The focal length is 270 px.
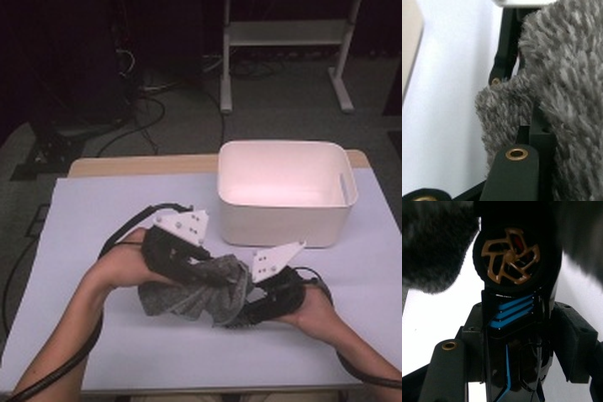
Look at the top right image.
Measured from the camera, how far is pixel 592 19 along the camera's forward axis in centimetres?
7.7

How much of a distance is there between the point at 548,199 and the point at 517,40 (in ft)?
0.38

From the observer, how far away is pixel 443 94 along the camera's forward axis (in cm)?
31.6

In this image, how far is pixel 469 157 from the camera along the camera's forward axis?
27.4cm

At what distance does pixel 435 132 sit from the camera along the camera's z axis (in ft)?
0.96

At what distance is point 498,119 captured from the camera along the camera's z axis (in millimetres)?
122

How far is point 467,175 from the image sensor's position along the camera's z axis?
0.26 m

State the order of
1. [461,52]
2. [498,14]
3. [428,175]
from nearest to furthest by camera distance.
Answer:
[428,175]
[461,52]
[498,14]

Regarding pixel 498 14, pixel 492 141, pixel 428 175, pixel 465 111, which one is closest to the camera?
pixel 492 141

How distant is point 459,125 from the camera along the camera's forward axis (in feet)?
0.96

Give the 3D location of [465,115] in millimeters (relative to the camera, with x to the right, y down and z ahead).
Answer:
(-37, 16, 298)

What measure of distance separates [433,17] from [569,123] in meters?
0.34

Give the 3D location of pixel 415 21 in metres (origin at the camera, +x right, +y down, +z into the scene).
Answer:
(-0.103, -0.095, 0.345)

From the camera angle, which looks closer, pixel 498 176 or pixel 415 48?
pixel 498 176

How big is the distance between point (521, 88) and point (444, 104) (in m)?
0.21

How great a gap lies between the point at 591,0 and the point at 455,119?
0.24m

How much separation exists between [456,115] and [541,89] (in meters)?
0.23

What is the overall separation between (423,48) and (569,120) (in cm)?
30.9

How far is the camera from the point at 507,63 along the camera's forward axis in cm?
17.4

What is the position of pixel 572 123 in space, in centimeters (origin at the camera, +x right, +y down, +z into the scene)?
(2.0, 0.7, 7.4)

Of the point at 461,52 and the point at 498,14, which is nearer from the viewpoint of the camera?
the point at 461,52

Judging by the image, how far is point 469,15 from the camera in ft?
1.23
